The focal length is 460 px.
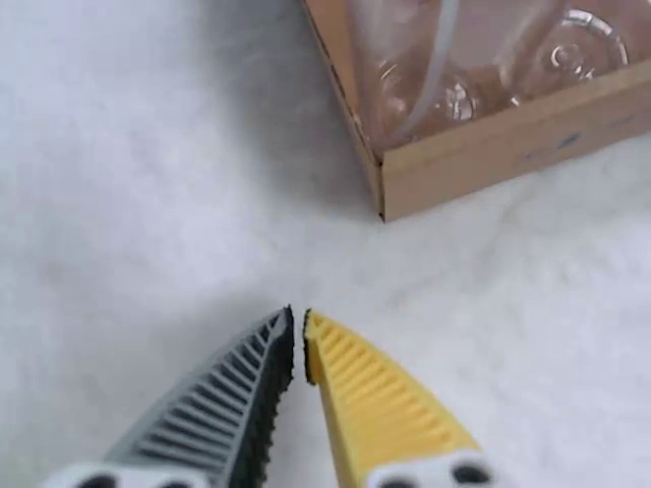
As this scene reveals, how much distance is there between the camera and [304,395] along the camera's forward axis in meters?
0.171

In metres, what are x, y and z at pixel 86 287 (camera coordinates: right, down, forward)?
(-0.095, 0.019, 0.189)

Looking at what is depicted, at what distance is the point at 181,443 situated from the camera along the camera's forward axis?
0.285ft

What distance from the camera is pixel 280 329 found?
12.4 cm

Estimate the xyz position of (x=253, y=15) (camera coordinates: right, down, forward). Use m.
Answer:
(-0.029, -0.100, 0.204)

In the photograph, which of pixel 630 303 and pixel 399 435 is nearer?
pixel 399 435

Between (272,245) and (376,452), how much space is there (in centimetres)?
11.4

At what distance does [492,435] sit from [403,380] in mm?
82

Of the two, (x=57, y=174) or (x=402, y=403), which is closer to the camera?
(x=402, y=403)

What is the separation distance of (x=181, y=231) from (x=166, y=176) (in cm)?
2.5

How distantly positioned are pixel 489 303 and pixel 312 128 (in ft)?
0.325

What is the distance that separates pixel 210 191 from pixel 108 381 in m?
0.085

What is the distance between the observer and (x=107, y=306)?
0.614 ft

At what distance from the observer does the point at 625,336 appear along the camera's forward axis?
6.45 inches

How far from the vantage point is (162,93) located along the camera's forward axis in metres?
0.204

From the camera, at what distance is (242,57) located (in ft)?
0.666

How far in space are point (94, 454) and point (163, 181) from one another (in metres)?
0.111

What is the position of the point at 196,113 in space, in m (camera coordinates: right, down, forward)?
(-0.053, -0.056, 0.201)

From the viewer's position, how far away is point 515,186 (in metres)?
0.178

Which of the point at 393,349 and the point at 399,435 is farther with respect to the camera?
the point at 393,349

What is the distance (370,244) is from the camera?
0.182 metres
